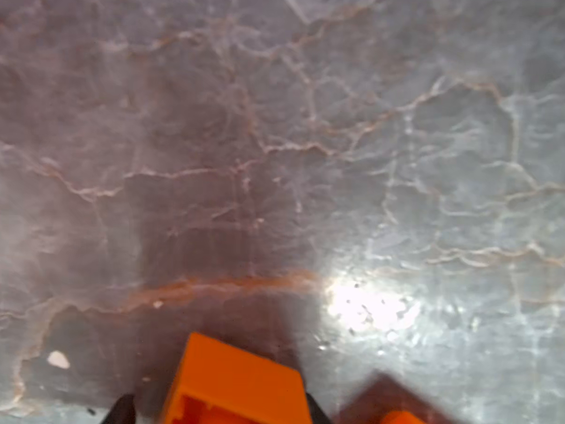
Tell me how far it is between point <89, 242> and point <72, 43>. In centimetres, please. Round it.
Roughly 4 centimetres in a straight line.

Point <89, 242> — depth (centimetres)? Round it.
Looks like 7 centimetres.

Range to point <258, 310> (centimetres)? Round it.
9 centimetres from the camera.

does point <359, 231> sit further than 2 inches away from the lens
Yes

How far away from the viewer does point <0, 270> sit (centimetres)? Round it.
7 centimetres from the camera.

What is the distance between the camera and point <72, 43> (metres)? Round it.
The camera is 0.06 metres from point <72, 43>.

